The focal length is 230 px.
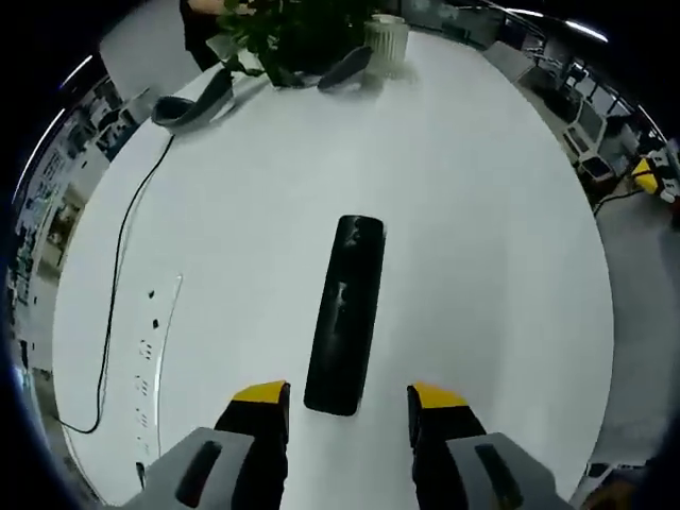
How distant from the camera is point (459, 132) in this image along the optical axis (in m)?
0.245

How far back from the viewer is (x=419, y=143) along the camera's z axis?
231 millimetres

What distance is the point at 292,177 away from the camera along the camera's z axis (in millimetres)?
213

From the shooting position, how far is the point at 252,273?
179 millimetres

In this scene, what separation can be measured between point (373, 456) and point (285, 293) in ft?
0.490

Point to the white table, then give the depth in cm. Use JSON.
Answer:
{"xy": [489, 213], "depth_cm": 19.9}

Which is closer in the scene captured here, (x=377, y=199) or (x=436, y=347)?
(x=436, y=347)

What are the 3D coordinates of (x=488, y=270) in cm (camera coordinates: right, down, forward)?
(12.5, -0.2, 17.8)

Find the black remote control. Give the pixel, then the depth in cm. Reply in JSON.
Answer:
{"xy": [345, 313], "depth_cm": 15.5}

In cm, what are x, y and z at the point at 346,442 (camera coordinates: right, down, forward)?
(-0.3, 12.9, 13.4)

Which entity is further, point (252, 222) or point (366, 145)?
point (366, 145)

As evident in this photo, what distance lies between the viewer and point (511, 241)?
0.188 meters

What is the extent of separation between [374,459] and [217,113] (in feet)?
1.725

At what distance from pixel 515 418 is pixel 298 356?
206mm

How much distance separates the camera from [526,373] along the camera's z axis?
145 mm

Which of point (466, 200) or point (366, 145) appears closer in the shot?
point (466, 200)

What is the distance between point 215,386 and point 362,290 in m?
0.149

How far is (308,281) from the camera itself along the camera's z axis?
0.578 feet

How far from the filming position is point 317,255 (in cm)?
18.3
